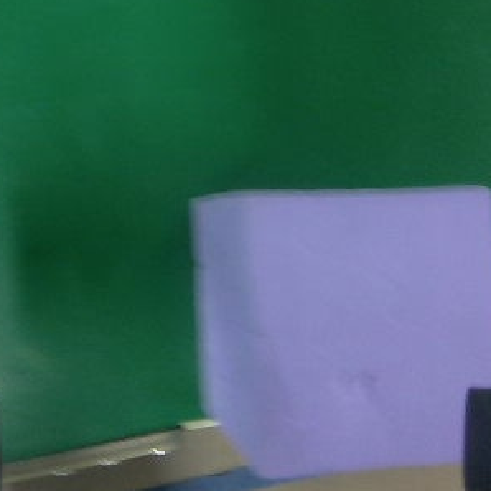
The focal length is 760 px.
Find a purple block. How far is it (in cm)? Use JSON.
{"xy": [353, 303], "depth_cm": 19.5}
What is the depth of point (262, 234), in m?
0.195
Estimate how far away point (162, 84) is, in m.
0.222
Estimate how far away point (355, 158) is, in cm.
22.7
